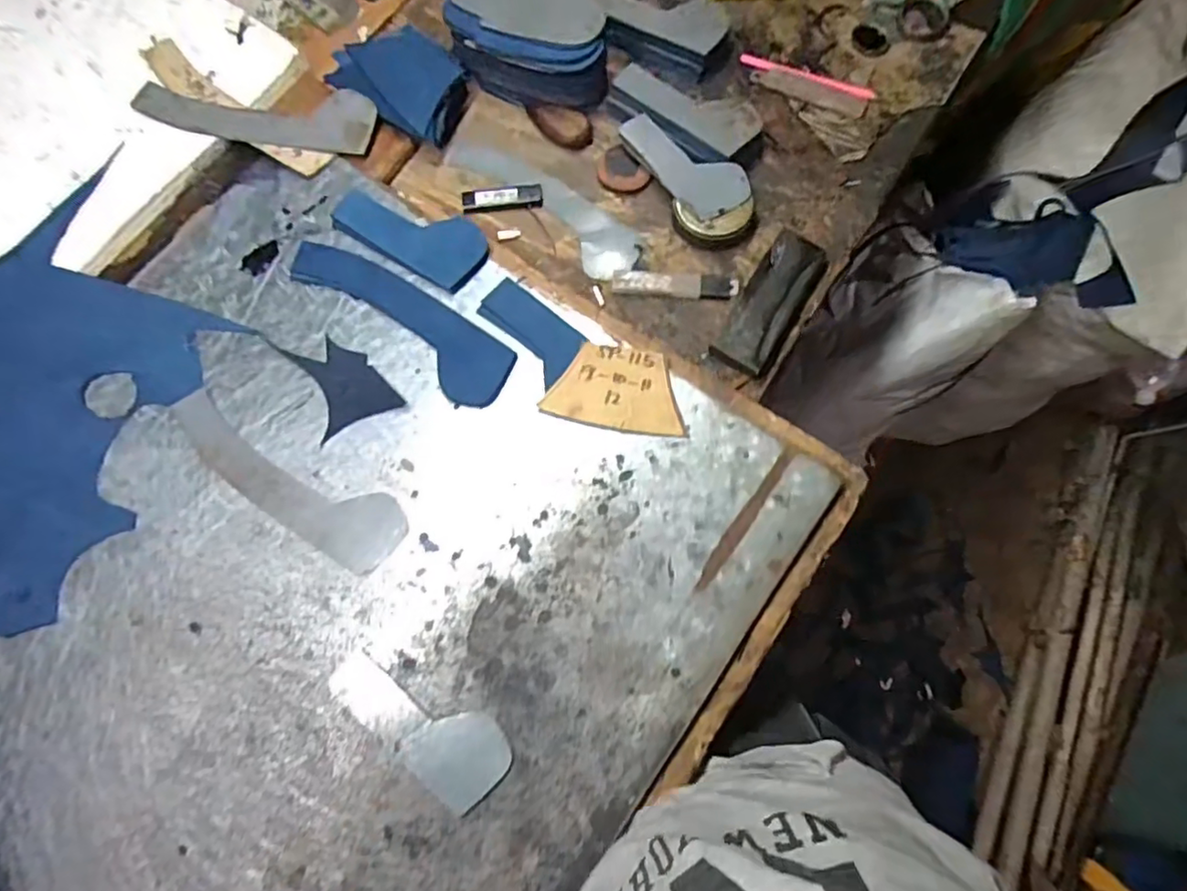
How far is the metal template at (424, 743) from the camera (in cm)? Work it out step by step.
Opposite edges: (353, 651), (493, 789)
Physical span ≈ 14.7 cm
Apparent span = √((493 − 353)² + (789 − 651)²) = 197 px
Focal length ≈ 610 px
Depth = focal length × physical span ÷ apparent span = 610 × 14.7 ÷ 197 = 45.5 cm
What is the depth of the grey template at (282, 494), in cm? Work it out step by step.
Opposite edges: (175, 404), (393, 550)
Physical span ≈ 22.1 cm
Apparent span = √((393 − 175)² + (550 − 404)²) = 262 px
Depth = focal length × physical span ÷ apparent span = 610 × 22.1 ÷ 262 = 51.5 cm
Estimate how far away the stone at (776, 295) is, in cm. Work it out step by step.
Opposite edges: (806, 239), (732, 368)
Physical span ≈ 14.1 cm
Apparent span = √((806 − 732)² + (368 − 239)²) = 149 px
Depth = focal length × physical span ÷ apparent span = 610 × 14.1 ÷ 149 = 57.7 cm
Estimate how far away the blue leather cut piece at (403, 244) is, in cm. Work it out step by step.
Opposite edges: (347, 193), (479, 269)
Physical span ≈ 14.3 cm
Apparent span = √((479 − 347)² + (269 − 193)²) = 152 px
Depth = focal length × physical span ÷ apparent span = 610 × 14.3 ÷ 152 = 57.4 cm
